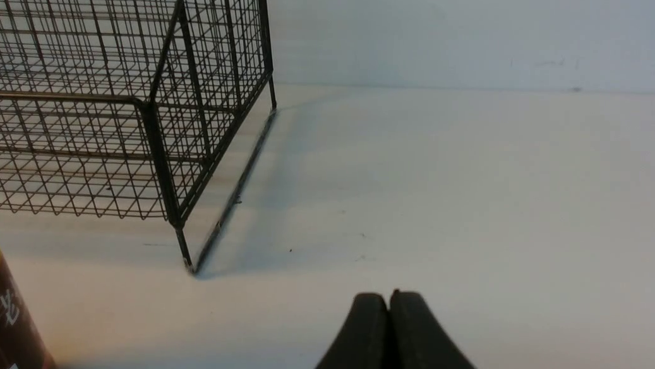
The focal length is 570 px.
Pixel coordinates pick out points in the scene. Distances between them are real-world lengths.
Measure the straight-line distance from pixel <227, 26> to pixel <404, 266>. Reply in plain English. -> Best guess: 0.228 m.
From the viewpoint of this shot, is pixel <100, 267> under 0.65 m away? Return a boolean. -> true
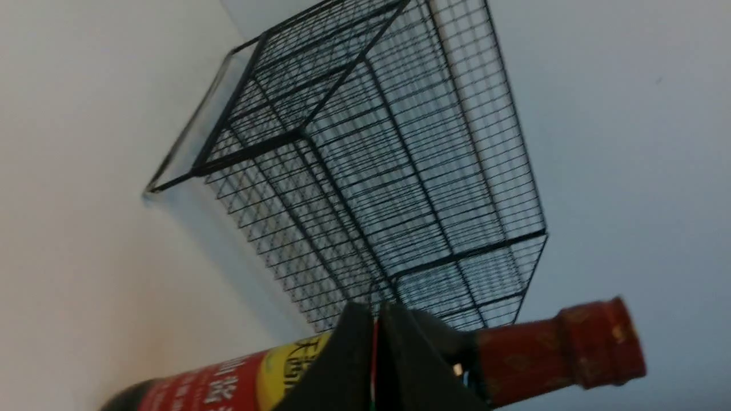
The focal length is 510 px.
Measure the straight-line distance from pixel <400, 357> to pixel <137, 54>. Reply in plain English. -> Best guess: 0.348 m.
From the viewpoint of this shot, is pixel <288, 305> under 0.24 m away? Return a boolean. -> false
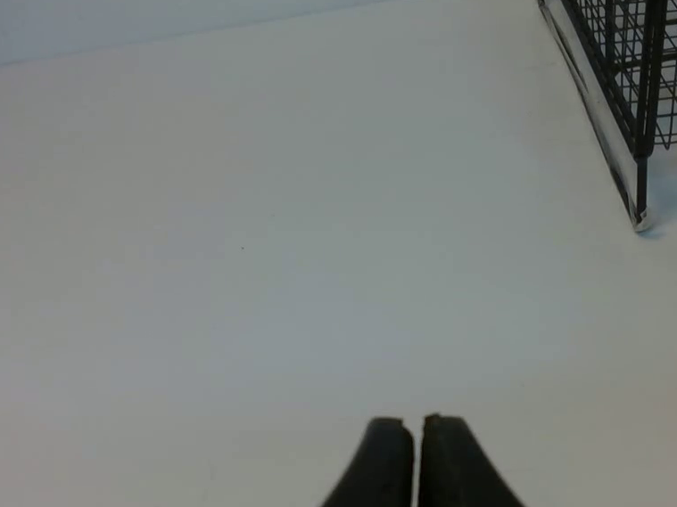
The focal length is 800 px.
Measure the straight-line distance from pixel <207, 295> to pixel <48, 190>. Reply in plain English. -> Best guess: 0.137 m.
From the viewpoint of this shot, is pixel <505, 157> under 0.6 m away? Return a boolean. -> true
